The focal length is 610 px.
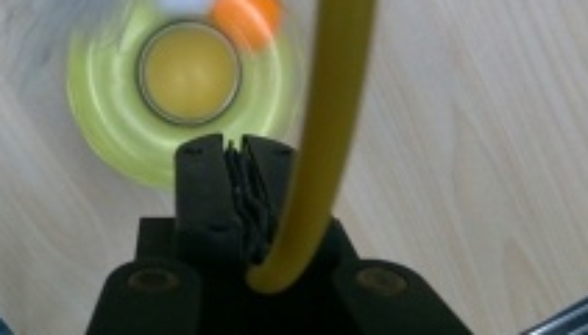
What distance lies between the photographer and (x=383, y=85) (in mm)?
312

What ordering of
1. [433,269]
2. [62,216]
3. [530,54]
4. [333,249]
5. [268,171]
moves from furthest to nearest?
[433,269], [530,54], [62,216], [268,171], [333,249]

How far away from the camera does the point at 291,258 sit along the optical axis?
7.8 cm

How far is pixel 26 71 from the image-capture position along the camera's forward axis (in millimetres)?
268

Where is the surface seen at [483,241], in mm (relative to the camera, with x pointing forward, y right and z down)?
(356, 100, 40)

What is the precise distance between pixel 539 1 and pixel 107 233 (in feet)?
0.794

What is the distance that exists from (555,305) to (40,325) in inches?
11.49

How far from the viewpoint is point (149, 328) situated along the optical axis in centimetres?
6.5

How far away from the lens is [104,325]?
0.065 m

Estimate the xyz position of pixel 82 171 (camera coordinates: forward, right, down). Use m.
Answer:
(0.290, -0.106, 0.002)

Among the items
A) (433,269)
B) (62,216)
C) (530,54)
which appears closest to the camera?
(62,216)

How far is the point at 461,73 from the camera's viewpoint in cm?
32.0

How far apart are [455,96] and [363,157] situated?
54 millimetres

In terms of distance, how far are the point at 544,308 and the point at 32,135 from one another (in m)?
0.302

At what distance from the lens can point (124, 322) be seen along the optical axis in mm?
65

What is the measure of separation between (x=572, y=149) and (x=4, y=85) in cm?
29.3

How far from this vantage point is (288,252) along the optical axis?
7.7 cm

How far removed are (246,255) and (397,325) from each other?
2.5 centimetres

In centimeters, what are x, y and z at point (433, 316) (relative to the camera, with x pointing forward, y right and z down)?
(7.1, 1.5, 1.6)

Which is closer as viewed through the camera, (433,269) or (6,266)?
(6,266)

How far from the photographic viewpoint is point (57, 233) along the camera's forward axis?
297mm

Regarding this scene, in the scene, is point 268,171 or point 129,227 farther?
point 129,227

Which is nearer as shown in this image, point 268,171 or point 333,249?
point 333,249
